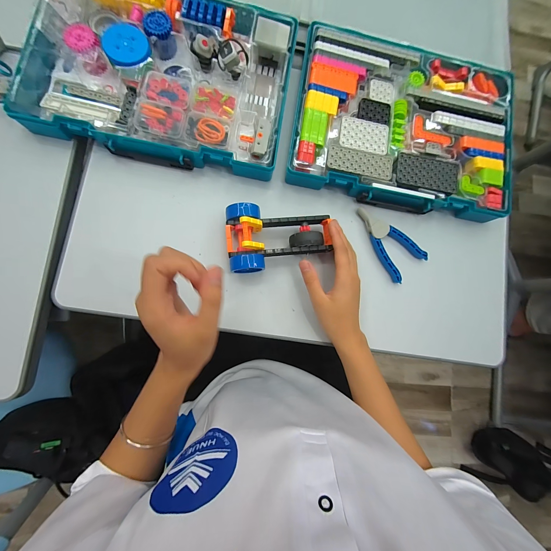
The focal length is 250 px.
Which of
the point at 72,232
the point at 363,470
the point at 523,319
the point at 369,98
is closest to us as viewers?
the point at 363,470

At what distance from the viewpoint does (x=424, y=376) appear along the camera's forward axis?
105.5 cm

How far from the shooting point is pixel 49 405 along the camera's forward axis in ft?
1.785

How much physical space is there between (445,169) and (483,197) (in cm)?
7.4

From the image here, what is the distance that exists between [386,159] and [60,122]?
463 millimetres

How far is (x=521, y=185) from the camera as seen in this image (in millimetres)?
1132

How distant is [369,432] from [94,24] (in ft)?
2.184

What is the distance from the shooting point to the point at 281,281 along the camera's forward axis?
0.385m

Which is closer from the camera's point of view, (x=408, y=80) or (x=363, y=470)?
(x=363, y=470)

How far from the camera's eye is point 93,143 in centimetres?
37.7

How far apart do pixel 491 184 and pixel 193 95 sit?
478mm

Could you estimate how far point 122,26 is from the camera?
14.03 inches

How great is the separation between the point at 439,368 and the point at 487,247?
2.775 feet

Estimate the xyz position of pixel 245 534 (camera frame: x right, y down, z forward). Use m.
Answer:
(-0.019, 0.166, 0.160)

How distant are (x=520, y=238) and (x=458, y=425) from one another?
914 millimetres

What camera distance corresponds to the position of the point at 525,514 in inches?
42.03

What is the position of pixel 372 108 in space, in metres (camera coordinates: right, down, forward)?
(0.152, -0.260, 0.390)

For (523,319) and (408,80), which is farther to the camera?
(523,319)

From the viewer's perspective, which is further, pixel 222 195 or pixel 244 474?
pixel 222 195

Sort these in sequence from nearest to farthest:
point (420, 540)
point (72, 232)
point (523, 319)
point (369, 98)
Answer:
point (420, 540) < point (72, 232) < point (369, 98) < point (523, 319)

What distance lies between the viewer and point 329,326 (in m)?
0.337

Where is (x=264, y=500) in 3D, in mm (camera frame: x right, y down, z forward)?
(-8, 163, 181)

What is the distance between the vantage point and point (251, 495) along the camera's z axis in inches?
7.18
